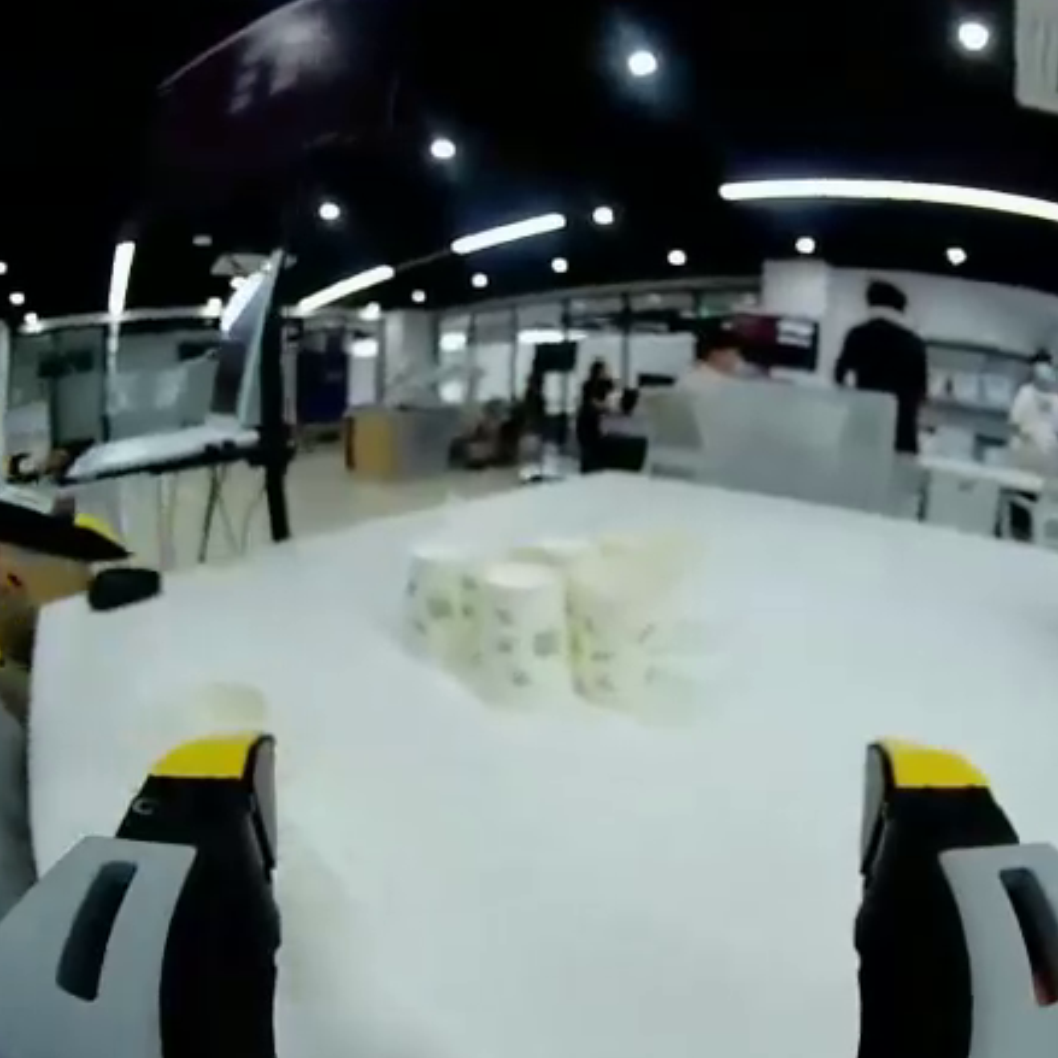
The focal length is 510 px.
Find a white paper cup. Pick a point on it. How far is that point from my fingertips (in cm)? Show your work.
Where the fingertips would meet: at (604, 730), depth ≈ 12.8 cm
White paper cup: at (519, 603), depth ≈ 29.8 cm
Ahead = object depth - fingertip depth = 29.8 - 12.8 = 17.0 cm
Right of the fingertips ≈ -3.6 cm
Down from the fingertips ≈ -0.7 cm
Total distance = sqrt(ahead^2 + right^2 + down^2) = sqrt(17.0^2 + (-3.6)^2 + (-0.7)^2) = 17.4 cm
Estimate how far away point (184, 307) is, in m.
4.463
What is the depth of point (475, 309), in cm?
531.3
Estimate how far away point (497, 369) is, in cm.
549.2
